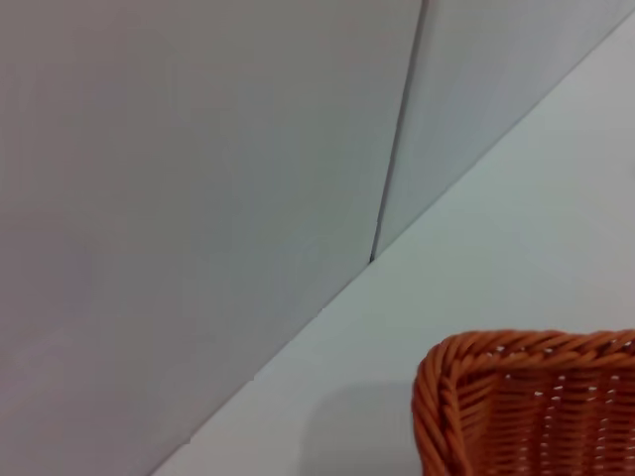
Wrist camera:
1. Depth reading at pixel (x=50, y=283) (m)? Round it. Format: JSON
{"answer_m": 0.16}
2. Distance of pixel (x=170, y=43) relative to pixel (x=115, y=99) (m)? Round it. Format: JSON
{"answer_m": 0.02}
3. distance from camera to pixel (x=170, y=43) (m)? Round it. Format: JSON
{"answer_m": 0.15}
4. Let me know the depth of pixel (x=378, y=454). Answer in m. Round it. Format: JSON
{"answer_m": 0.31}
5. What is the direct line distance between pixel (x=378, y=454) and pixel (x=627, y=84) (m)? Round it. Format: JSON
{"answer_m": 0.42}
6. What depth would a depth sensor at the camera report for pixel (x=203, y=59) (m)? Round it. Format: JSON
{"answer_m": 0.17}
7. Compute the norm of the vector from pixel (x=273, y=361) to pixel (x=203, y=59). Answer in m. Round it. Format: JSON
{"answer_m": 0.20}
